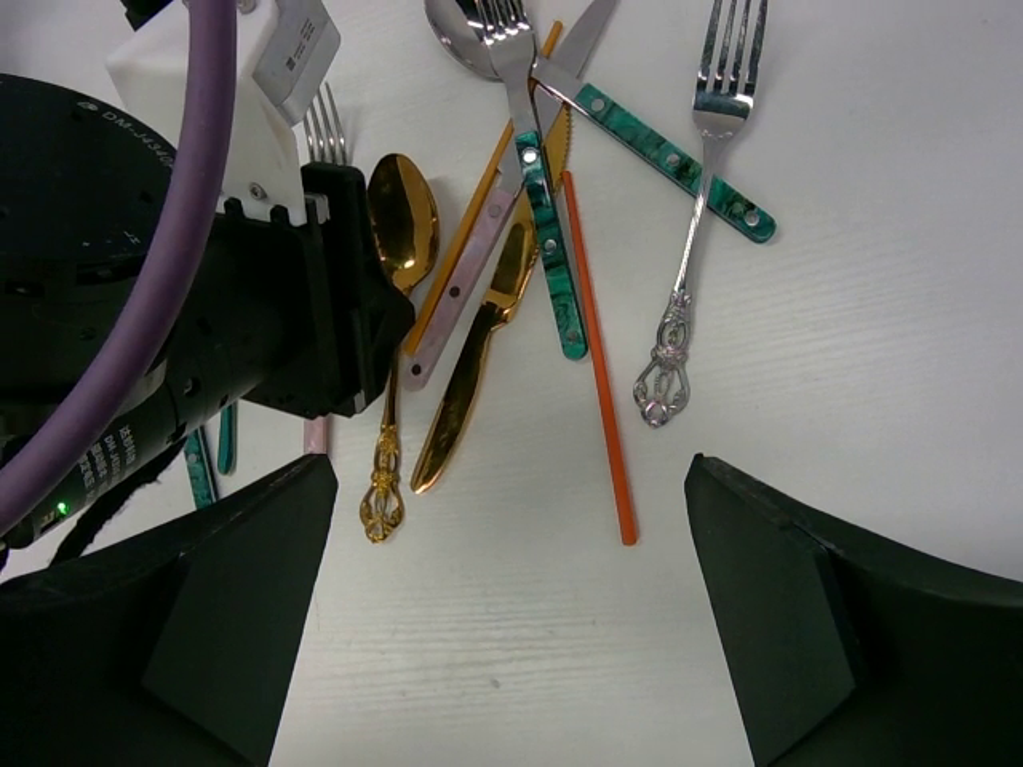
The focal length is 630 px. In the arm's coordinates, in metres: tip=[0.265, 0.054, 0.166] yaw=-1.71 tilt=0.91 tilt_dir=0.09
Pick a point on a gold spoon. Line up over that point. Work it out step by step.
Gold spoon: at (403, 208)
Where the gripper would land: (603, 429)
Gap right in the picture ~ -0.094 m
Gap up in the picture ~ 0.109 m
Picture right, in the arm's axes = (cos(yaw), sin(yaw)) = (cos(-1.71), sin(-1.71)) = (-0.139, -0.990)
Picture up, in the arm's axes = (-sin(yaw), cos(yaw)) = (0.990, -0.139)
Move = gap right * picture right + gap up * picture up = -0.094 * (-0.139, -0.990) + 0.109 * (0.990, -0.139) = (0.121, 0.078) m
Goal = tip + move = (0.265, 0.054) + (0.121, 0.078) = (0.386, 0.132) m
Distance to move = sqrt(0.121**2 + 0.078**2) = 0.144 m
Lined up before the move (within 0.02 m)? 0.144 >= 0.02, so no
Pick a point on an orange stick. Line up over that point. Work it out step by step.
Orange stick: at (619, 475)
Where the gripper would land: (603, 429)
Gap right in the picture ~ 0.007 m
Gap up in the picture ~ -0.022 m
Picture right, in the arm's axes = (cos(yaw), sin(yaw)) = (cos(-1.71), sin(-1.71)) = (-0.139, -0.990)
Picture up, in the arm's axes = (-sin(yaw), cos(yaw)) = (0.990, -0.139)
Move = gap right * picture right + gap up * picture up = 0.007 * (-0.139, -0.990) + (-0.022) * (0.990, -0.139) = (-0.023, -0.004) m
Goal = tip + move = (0.265, 0.054) + (-0.023, -0.004) = (0.242, 0.050) m
Distance to move = sqrt((-0.023)**2 + (-0.004)**2) = 0.023 m
Lined up before the move (within 0.02 m)? 0.023 >= 0.02, so no
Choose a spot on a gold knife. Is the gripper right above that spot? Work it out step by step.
Gold knife: at (517, 259)
Where the gripper would land: (603, 429)
Gap right in the picture ~ -0.043 m
Gap up in the picture ~ 0.085 m
Picture right, in the arm's axes = (cos(yaw), sin(yaw)) = (cos(-1.71), sin(-1.71)) = (-0.139, -0.990)
Picture up, in the arm's axes = (-sin(yaw), cos(yaw)) = (0.990, -0.139)
Move = gap right * picture right + gap up * picture up = -0.043 * (-0.139, -0.990) + 0.085 * (0.990, -0.139) = (0.090, 0.031) m
Goal = tip + move = (0.265, 0.054) + (0.090, 0.031) = (0.355, 0.085) m
Distance to move = sqrt(0.090**2 + 0.031**2) = 0.095 m
Lined up (within 0.02 m)? 0.095 >= 0.02, so no
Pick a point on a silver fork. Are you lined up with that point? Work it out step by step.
Silver fork: at (723, 103)
Where the gripper would land: (603, 429)
Gap right in the picture ~ 0.057 m
Gap up in the picture ~ 0.149 m
Picture right, in the arm's axes = (cos(yaw), sin(yaw)) = (cos(-1.71), sin(-1.71)) = (-0.139, -0.990)
Picture up, in the arm's axes = (-sin(yaw), cos(yaw)) = (0.990, -0.139)
Move = gap right * picture right + gap up * picture up = 0.057 * (-0.139, -0.990) + 0.149 * (0.990, -0.139) = (0.140, -0.077) m
Goal = tip + move = (0.265, 0.054) + (0.140, -0.077) = (0.405, -0.023) m
Distance to move = sqrt(0.140**2 + (-0.077)**2) = 0.160 m
Lined up (within 0.02 m)? 0.160 >= 0.02, so no
